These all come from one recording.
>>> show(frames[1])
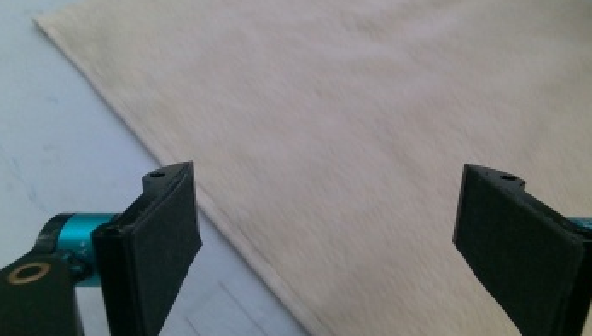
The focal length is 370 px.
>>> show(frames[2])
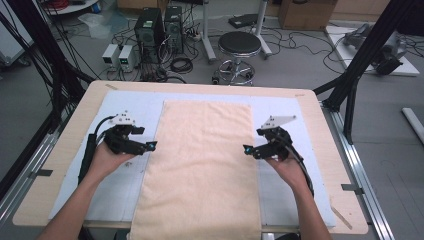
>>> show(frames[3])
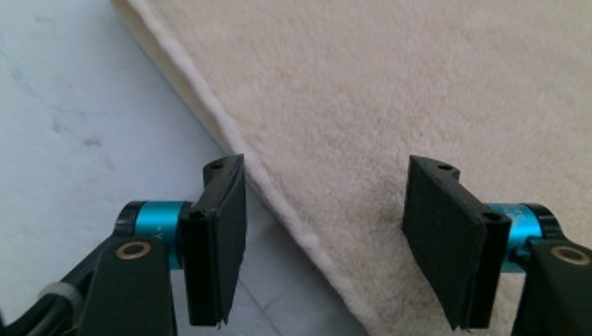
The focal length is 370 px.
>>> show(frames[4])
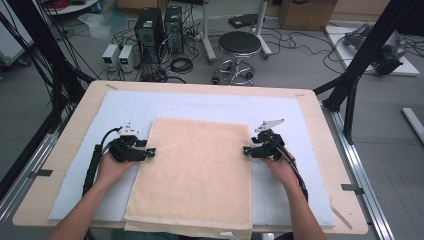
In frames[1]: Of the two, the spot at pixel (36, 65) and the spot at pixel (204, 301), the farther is the spot at pixel (36, 65).
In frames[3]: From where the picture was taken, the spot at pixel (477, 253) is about 2.7 inches away.
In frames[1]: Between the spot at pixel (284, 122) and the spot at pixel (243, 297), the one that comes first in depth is the spot at pixel (243, 297).
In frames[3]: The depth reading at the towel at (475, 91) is 5.3 inches.
